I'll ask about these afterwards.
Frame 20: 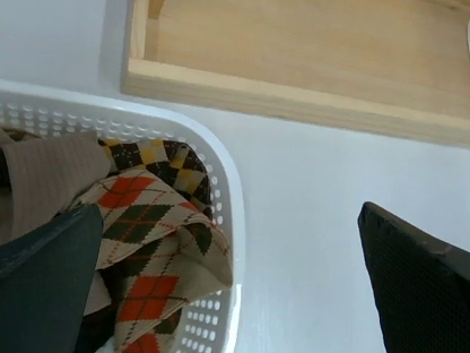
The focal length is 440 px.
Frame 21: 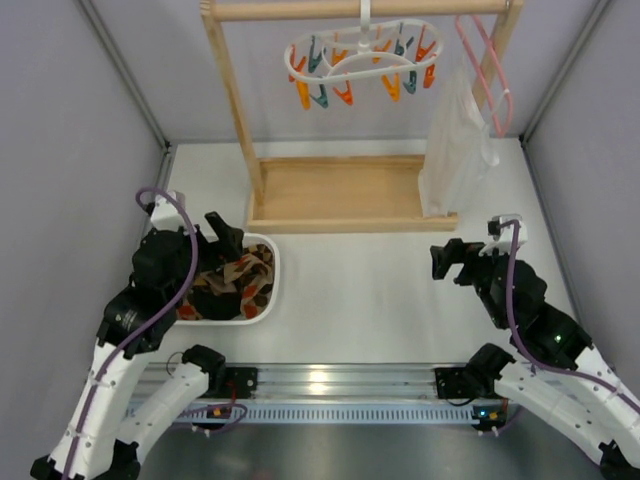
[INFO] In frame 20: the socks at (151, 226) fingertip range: 0.182 m
